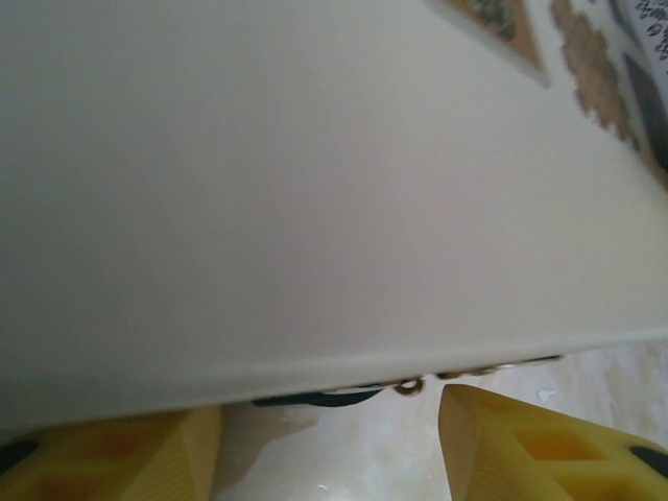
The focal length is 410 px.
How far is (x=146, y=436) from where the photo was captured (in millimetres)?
69

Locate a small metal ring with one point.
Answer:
[409, 388]

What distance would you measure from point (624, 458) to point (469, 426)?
0.024 metres

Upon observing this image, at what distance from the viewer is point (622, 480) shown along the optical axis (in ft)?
0.190

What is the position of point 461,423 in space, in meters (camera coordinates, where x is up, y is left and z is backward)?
(-0.033, -0.026, -0.080)

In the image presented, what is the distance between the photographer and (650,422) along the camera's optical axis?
26.5 cm

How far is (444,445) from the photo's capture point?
92 millimetres

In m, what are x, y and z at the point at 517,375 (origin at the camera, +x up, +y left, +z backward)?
(-0.057, -0.089, -0.191)

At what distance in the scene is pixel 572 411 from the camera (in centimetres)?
21.1

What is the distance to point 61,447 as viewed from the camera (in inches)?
2.50

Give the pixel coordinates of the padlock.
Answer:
(324, 397)

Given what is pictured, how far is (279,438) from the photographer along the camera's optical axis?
4.50 inches

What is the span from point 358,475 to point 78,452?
0.087 meters

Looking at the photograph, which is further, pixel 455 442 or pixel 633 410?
pixel 633 410

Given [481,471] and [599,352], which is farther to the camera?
[599,352]

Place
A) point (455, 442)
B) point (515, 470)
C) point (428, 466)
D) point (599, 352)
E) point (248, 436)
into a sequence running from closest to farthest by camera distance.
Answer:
point (515, 470), point (455, 442), point (248, 436), point (428, 466), point (599, 352)

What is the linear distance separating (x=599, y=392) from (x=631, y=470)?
0.708ft

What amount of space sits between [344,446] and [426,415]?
0.128 ft

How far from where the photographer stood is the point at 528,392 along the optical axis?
193 mm
